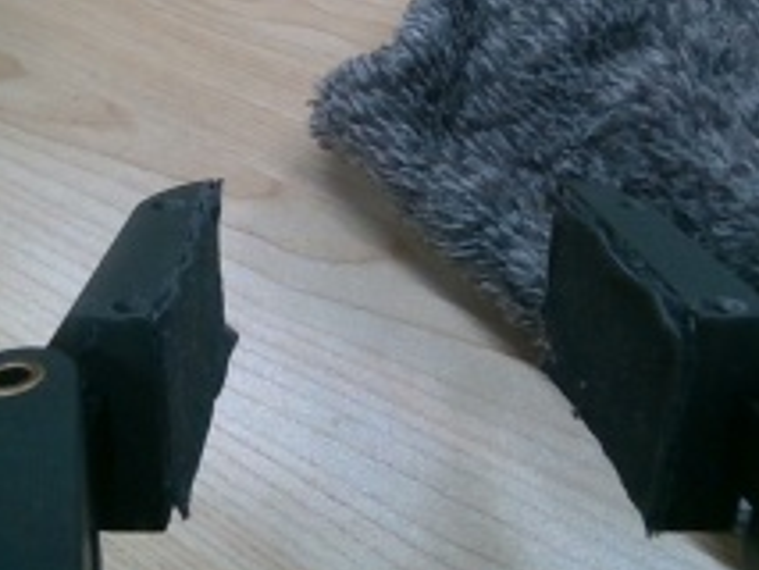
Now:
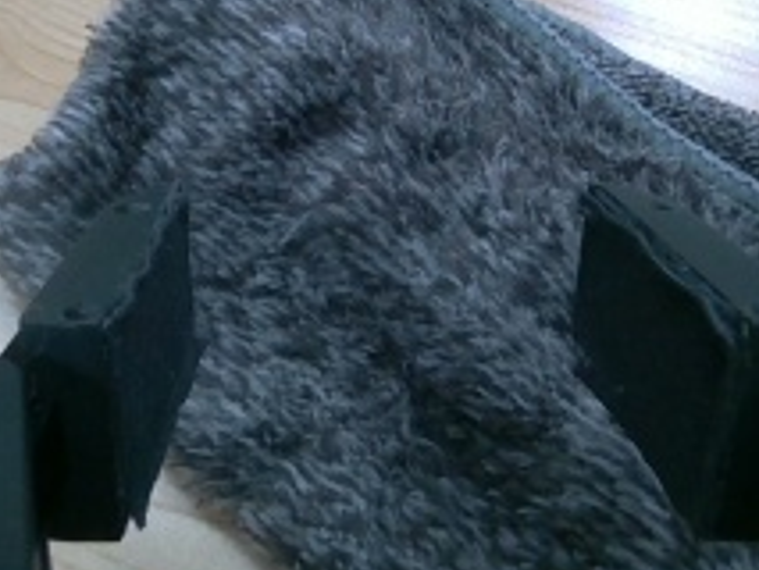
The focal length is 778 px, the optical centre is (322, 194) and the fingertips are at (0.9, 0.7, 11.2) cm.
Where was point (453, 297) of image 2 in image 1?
[748, 179]
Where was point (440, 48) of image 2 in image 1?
out of view
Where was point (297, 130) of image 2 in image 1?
[603, 44]
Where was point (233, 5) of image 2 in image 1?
out of view
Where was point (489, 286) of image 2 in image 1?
out of view
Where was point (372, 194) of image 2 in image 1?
[674, 95]
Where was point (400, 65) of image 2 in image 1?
out of view
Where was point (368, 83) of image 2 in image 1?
[662, 9]
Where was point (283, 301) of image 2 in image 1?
[584, 184]
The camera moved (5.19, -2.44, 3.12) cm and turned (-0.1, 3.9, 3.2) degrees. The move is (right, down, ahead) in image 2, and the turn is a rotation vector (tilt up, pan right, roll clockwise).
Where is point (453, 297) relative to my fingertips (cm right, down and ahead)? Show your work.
In image 1: (748, 179)
Lens distortion: small
Corrected for the turn = (748, 179) rotated by (0.1, -3.9, -3.2) degrees = (680, 157)
Shift in x = 680 − 453 = 227 px
Pixels from centre = 680 − 322 = 358 px
Depth = (focal length × move right − pixels from centre × move ahead) / shift = (778 × 5.19 − 358 × 3.12) / 227 = (4037.82 − 1116.96) / 227 = 2920.86 / 227 = 12.9 cm
Right of the camera = (x − centre x) × depth / focal length = (453 − 322) × 12.9 / 778 = 2.2 cm
Down from the camera = (y − centre y) × depth / focal length = (297 − 194) × 12.9 / 778 = 1.7 cm
From the fingertips = (right, down, depth) − fingertips = (2.2, 1.7, 12.9) − (0.9, 0.7, 11.2) = (1.3, 1.0, 1.7) cm
Would the fingertips close on that exact spot? maybe
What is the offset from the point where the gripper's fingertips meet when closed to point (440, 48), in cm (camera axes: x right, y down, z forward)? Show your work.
In image 1: out of view, so can't triangulate
Depth ≈ 16.2 cm
Right of the camera = (x − centre x) × depth / focal length = (440 − 322) × 16.2 / 778 = 2.5 cm
Down from the camera = (y − centre y) × depth / focal length = (48 − 194) × 16.2 / 778 = -3.0 cm
From the fingertips = (right, down, depth) − fingertips = (2.5, -3.0, 16.2) − (0.9, 0.7, 11.2) = (1.6, -3.7, 5.0) cm
Would the fingertips close on that exact spot? no
